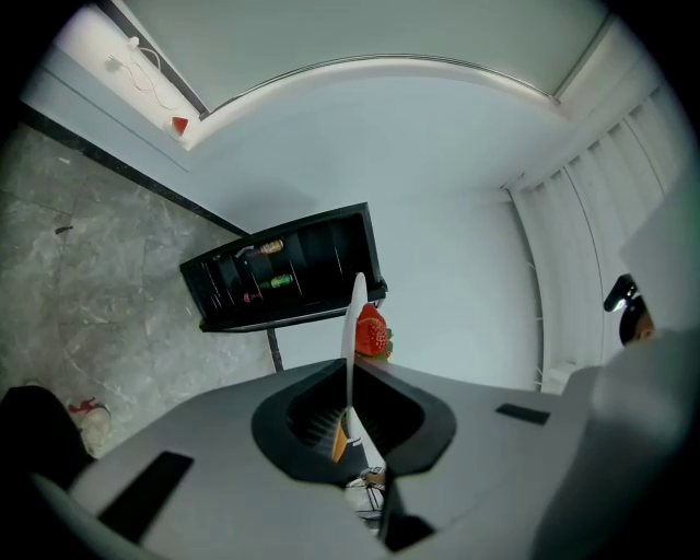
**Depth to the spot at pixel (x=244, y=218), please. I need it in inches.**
roughly 43.6 in

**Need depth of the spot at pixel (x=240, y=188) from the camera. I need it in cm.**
roughly 81.0 cm

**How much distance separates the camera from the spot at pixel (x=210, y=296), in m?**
roughly 0.782 m

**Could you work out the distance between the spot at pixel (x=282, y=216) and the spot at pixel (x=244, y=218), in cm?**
roughly 30.3 cm

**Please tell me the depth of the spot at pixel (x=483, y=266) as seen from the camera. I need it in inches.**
roughly 50.2 in

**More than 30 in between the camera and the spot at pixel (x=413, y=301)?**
yes

